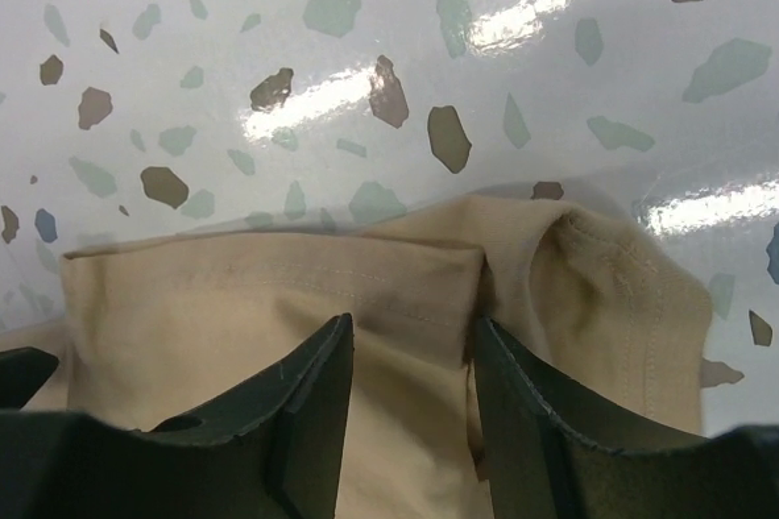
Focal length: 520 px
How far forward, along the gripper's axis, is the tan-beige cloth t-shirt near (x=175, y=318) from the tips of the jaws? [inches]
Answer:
0.9in
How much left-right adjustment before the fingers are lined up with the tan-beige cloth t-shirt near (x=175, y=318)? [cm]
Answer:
left 8.5cm
